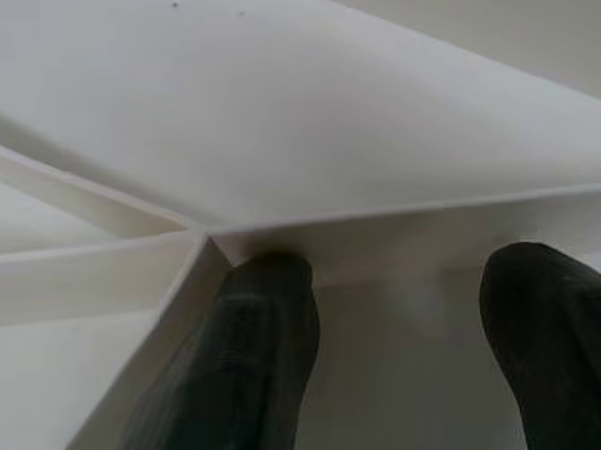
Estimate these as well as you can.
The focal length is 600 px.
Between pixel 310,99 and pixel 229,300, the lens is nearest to pixel 229,300.
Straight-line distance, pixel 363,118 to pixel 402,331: 1.8in.
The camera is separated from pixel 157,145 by 4.9in.
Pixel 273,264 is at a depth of 3.4in.
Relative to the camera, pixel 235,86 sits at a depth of 5.2in.
